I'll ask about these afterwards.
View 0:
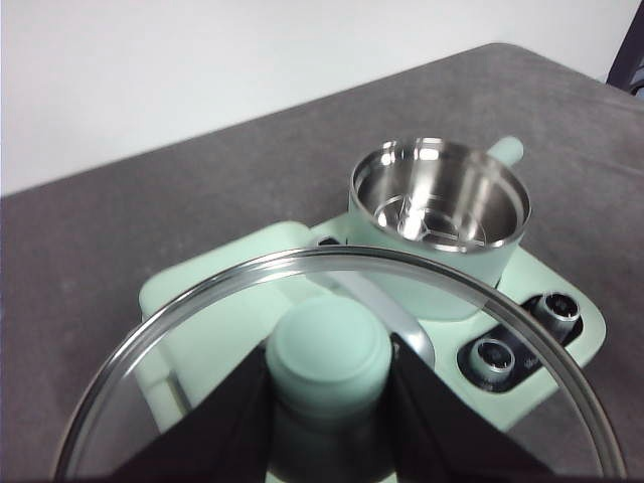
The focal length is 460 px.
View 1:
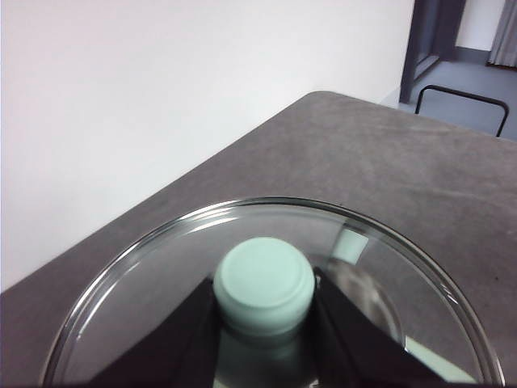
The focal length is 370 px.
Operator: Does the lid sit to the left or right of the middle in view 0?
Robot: right
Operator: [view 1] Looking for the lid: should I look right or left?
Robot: left
